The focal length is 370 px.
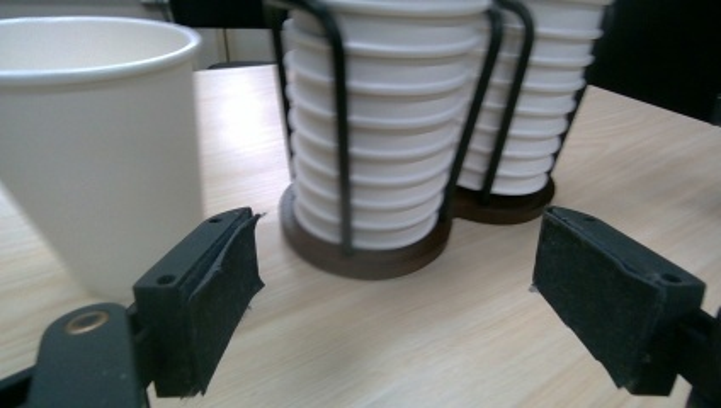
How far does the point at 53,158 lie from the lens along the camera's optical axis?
12.6 centimetres

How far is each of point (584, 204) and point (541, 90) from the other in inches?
4.53

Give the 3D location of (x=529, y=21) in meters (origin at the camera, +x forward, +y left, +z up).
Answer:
(0.179, -0.082, 0.090)

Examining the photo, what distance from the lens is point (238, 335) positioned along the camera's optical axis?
16.5 centimetres

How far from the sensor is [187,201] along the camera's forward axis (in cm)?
16.8

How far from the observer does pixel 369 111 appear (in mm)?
154

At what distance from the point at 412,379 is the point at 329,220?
84 millimetres

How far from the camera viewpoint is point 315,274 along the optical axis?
198 millimetres

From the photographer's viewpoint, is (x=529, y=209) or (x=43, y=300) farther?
(x=529, y=209)

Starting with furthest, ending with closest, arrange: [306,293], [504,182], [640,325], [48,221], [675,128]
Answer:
[675,128] → [504,182] → [306,293] → [48,221] → [640,325]

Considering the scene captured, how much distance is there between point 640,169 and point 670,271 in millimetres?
334

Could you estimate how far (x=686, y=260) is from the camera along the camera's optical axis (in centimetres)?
22.9

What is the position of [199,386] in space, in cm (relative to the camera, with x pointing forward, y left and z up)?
(6.9, 3.0, -3.4)

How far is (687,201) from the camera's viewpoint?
0.951 ft

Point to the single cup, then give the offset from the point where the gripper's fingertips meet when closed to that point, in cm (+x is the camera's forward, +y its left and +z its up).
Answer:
[94, 153], offset (1.6, 10.4, 2.5)

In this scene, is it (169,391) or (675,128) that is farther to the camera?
(675,128)

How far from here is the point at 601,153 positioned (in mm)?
352

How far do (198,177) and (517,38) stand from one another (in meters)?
0.18
